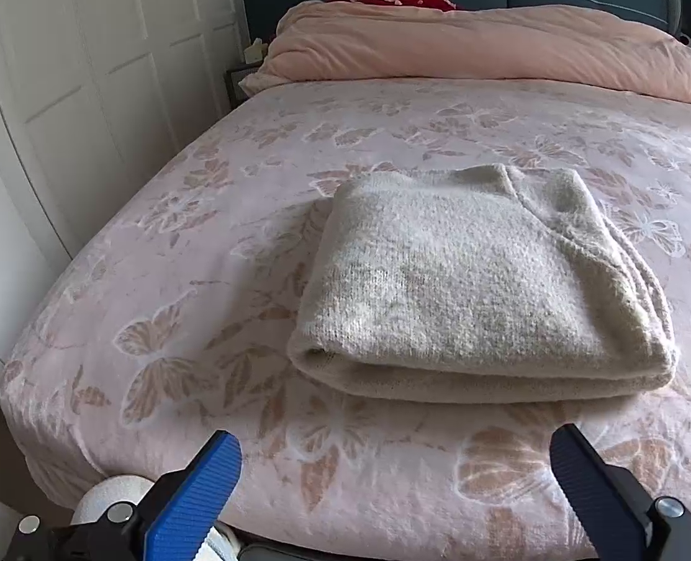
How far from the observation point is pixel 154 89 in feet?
4.384

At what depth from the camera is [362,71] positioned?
3.053ft

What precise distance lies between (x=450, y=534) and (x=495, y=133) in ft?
1.939

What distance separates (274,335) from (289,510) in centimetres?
13.6

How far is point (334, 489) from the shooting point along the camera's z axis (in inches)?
7.80

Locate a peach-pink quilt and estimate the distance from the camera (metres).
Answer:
[493,48], 0.861 metres

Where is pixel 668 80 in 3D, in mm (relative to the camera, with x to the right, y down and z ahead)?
(1101, -781, 833)

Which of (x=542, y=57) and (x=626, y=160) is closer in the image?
(x=626, y=160)

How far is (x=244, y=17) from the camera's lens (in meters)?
1.780

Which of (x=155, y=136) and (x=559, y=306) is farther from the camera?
(x=155, y=136)

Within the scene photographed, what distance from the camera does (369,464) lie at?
20.5cm

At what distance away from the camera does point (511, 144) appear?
0.534 m

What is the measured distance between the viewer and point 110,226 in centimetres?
49.8

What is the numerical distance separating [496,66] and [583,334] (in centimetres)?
98.1

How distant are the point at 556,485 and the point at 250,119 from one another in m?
0.816

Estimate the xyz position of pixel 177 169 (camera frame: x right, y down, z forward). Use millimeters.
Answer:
(-296, -198, 599)

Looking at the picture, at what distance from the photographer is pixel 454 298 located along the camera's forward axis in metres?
0.216

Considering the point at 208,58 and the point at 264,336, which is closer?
the point at 264,336
